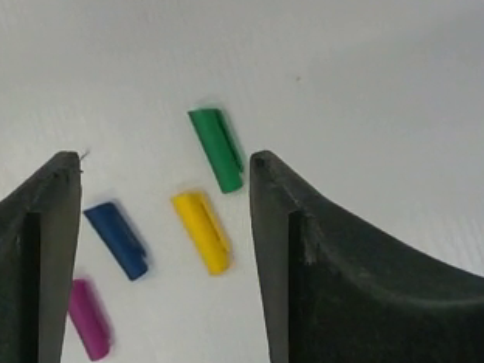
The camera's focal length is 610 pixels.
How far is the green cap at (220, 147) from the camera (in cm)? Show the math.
True size: about 4.1 cm
Edges: (204, 108), (238, 190)
Size in the image = sqrt((238 - 204)^2 + (190 - 108)^2) = 89 px
Distance from the camera = focal length * true size / size in the image = 610 * 4.1 / 89 = 28.1 cm
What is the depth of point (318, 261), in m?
0.082
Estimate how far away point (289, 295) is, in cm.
10.0
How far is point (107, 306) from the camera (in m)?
0.306
